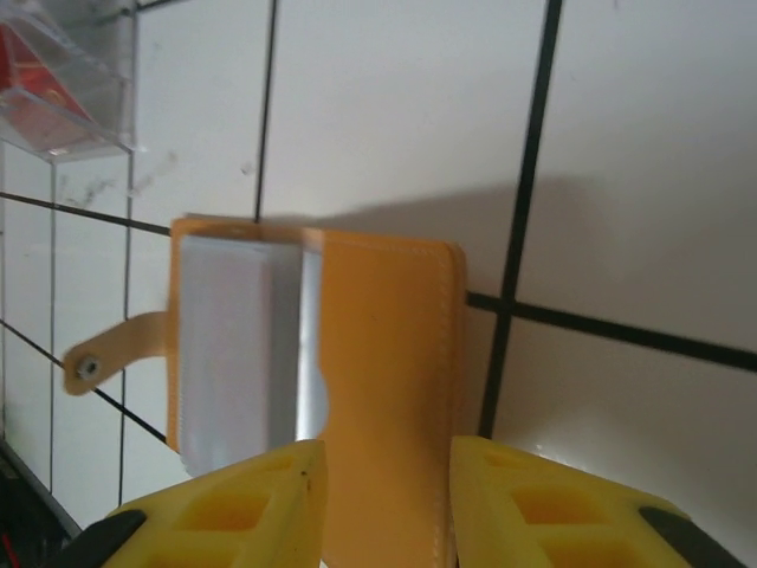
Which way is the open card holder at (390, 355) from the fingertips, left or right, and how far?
0.1 centimeters right

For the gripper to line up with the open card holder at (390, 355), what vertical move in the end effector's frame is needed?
0.2 centimeters up

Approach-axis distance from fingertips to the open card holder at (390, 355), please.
3.4 centimeters

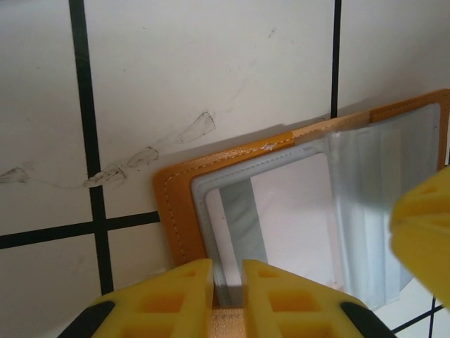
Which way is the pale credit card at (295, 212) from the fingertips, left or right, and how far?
2.7 centimeters right

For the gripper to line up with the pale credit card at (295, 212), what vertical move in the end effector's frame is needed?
0.8 centimeters up

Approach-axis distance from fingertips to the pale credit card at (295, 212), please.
2.3 centimeters

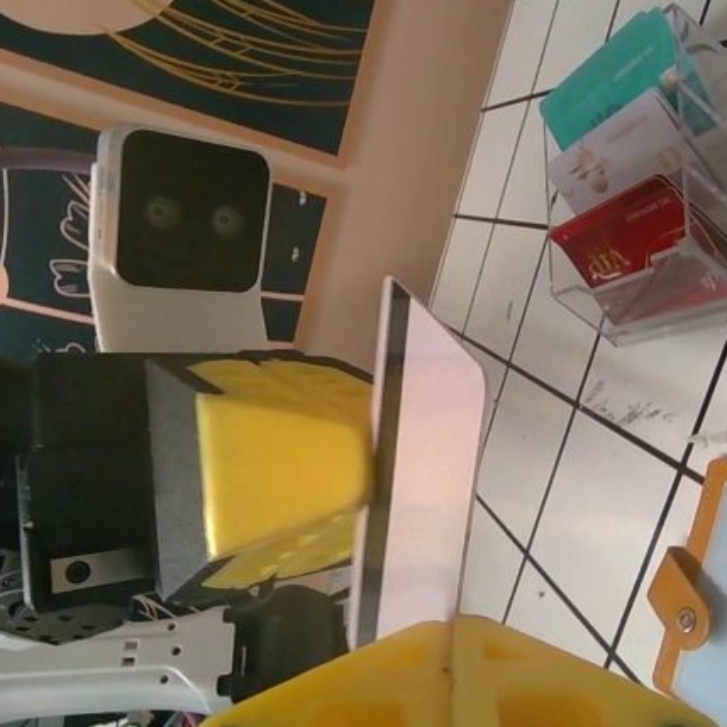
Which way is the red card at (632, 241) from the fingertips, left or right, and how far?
8.6 centimeters right

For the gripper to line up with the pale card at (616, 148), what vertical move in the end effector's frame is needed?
4.3 centimeters up

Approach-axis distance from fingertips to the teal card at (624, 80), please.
26.8 centimeters

